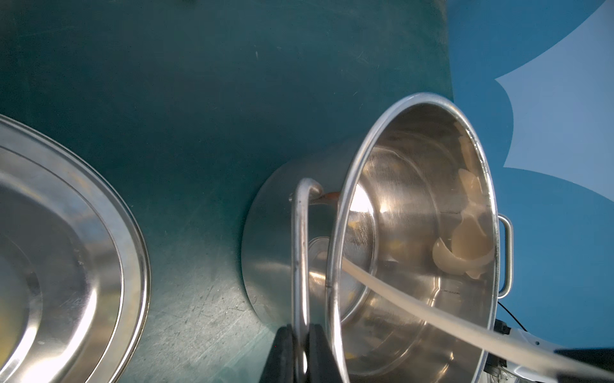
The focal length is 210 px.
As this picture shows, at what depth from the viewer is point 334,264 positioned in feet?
0.343

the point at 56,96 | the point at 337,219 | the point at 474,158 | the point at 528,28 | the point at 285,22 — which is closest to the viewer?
the point at 337,219

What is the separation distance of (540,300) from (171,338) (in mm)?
774

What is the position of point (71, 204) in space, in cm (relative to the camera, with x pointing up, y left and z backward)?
(-0.4, 17.8, -16.4)

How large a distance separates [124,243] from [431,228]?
343 millimetres

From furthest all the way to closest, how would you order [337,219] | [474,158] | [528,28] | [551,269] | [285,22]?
[551,269] → [528,28] → [285,22] → [474,158] → [337,219]

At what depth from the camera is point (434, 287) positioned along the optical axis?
28.8 cm

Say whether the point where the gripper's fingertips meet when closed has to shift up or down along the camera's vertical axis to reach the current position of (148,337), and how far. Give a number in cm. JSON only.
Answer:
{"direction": "down", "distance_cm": 7.0}

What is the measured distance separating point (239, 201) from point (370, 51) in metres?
0.337

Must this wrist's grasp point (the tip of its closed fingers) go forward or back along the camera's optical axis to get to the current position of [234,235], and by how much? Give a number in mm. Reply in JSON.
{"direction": "forward", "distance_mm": 148}

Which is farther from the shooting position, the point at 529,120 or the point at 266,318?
the point at 529,120

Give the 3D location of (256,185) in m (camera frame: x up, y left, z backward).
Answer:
(0.015, 0.057, -0.257)

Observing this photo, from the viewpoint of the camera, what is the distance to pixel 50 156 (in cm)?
15.7

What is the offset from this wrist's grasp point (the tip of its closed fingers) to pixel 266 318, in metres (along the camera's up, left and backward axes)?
(-0.076, 0.042, -0.147)

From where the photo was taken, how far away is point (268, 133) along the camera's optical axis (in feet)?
0.874

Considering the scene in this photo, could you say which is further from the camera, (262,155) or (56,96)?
(262,155)

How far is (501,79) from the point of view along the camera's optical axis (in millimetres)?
504

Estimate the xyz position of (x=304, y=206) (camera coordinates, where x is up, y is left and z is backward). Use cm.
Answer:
(-0.3, 0.0, -9.5)

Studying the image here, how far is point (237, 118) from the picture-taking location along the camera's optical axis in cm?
24.6

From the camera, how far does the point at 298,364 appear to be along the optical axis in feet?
0.246

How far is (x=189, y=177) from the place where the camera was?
218mm

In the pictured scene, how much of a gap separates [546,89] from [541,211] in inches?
9.88

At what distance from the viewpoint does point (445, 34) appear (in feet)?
1.766

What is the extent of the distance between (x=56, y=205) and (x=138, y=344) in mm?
129

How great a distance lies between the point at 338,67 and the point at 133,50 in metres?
0.259

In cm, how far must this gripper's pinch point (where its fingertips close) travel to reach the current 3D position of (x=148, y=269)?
17.3

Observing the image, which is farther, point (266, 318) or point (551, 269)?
point (551, 269)
